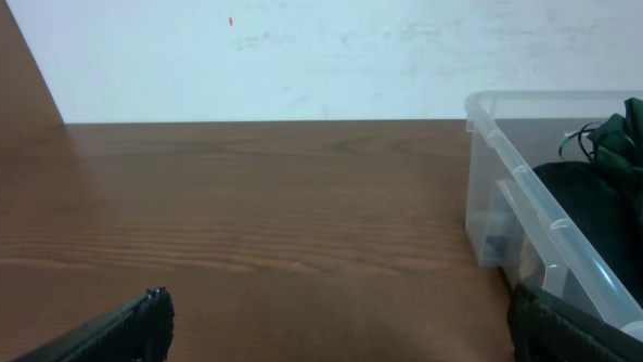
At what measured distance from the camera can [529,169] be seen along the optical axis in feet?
0.652

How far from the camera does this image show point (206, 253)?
355 millimetres

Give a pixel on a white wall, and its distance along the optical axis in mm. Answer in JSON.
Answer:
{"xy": [310, 48], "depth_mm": 555}

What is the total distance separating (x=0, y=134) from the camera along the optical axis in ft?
1.881

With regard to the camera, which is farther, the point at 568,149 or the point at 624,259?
the point at 568,149

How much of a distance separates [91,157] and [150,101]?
0.478 feet

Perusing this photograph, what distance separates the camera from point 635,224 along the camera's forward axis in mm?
215

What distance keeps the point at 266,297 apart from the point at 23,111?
0.588 m

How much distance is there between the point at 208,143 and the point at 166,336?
0.500 metres

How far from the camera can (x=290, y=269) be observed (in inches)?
13.01

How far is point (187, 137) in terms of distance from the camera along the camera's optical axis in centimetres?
59.3

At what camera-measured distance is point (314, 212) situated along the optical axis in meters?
0.401

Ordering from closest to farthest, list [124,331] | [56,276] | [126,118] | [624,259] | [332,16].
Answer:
[124,331]
[624,259]
[56,276]
[332,16]
[126,118]

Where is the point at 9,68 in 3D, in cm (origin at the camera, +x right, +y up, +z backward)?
(-50.4, 18.1, -58.0)

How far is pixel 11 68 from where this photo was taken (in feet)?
1.914

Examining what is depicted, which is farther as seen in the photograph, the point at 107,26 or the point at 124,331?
the point at 107,26

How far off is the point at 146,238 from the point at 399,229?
268mm

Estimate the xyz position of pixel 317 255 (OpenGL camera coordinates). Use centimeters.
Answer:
(-0.4, -7.2, -34.4)
